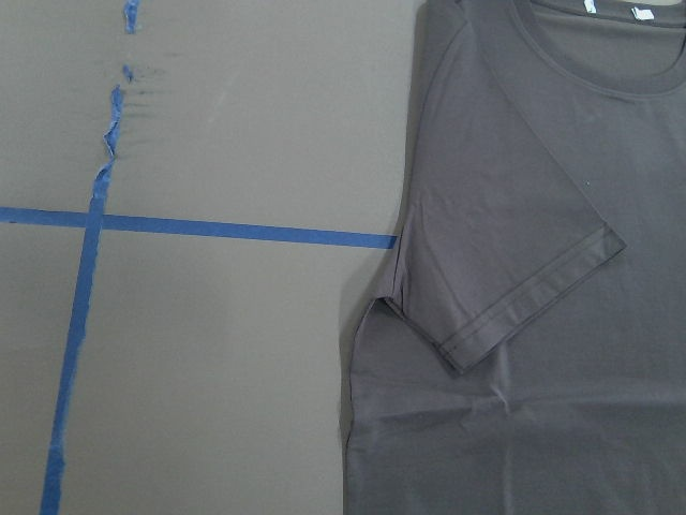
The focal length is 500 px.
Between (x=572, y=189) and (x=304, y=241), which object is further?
(x=572, y=189)

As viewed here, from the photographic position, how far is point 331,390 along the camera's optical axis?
1.048ft

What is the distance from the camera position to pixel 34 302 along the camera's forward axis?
30.2 centimetres

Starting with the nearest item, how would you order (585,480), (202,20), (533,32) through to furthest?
(585,480) < (202,20) < (533,32)

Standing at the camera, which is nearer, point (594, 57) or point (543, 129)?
point (543, 129)

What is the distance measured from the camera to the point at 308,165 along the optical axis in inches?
14.09

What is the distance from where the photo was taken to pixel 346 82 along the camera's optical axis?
0.382 m

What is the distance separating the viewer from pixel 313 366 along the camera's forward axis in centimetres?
32.1

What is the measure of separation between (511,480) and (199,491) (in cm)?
19.6

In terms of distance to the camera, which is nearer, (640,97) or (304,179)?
(304,179)

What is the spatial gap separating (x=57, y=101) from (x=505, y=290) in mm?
336

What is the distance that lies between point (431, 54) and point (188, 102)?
0.195 meters

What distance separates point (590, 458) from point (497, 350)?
3.70 inches

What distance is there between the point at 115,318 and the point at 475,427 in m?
0.240

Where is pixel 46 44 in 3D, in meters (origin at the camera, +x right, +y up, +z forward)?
(-0.208, 0.151, 0.347)

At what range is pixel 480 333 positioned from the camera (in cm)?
34.4

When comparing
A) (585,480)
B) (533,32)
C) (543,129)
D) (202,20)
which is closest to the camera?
(585,480)

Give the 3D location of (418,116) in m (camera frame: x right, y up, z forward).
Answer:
(0.058, 0.111, 0.386)

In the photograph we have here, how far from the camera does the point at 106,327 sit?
0.305 meters

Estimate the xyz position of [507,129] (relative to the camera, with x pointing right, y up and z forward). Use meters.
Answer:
(0.129, 0.104, 0.394)

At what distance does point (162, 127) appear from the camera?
34.6 centimetres

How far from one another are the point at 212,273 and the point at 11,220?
0.128 metres

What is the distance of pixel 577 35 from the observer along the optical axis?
436 millimetres
